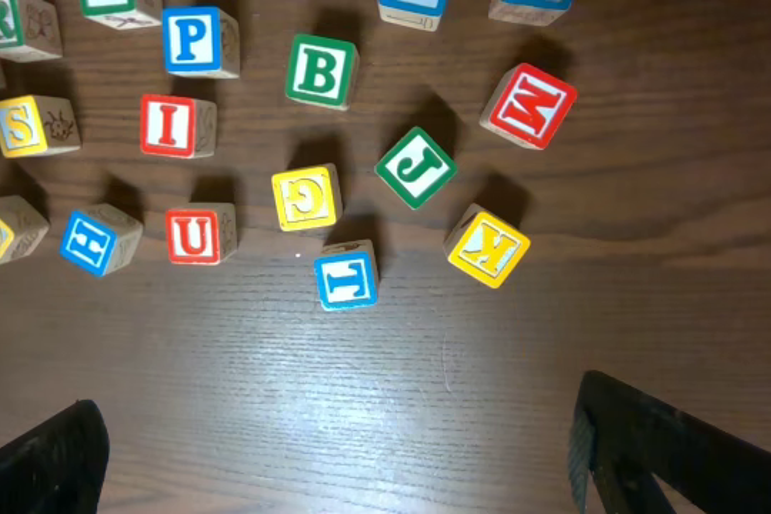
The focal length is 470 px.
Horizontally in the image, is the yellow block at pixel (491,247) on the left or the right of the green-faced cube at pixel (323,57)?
right
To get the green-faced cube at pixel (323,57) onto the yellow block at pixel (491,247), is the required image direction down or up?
down
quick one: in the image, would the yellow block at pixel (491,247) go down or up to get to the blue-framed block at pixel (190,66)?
up
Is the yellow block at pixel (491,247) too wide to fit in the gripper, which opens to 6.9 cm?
no
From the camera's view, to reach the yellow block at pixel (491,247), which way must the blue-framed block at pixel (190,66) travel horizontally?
right
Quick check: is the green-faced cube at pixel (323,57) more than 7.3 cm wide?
no
